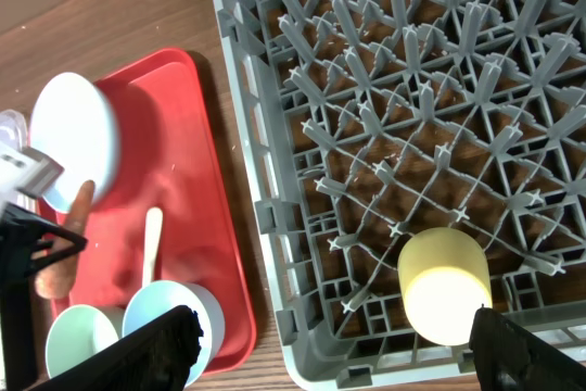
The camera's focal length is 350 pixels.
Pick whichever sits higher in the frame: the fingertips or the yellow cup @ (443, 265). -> the yellow cup @ (443, 265)
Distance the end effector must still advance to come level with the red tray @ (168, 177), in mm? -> 349 millimetres
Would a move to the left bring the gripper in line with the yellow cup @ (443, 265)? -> no
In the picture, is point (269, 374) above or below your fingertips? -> below
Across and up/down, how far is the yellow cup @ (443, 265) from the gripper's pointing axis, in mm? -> 72 millimetres right, then 67 millimetres down
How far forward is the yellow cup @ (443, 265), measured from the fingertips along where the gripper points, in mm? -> 119 millimetres
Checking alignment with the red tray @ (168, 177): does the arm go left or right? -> left
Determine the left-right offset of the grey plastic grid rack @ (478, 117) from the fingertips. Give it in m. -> 0.143 metres right
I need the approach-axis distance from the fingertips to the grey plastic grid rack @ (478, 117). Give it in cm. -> 27.8 centimetres
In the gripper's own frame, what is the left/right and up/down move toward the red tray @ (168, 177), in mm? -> 215 millimetres left, then 97 millimetres down
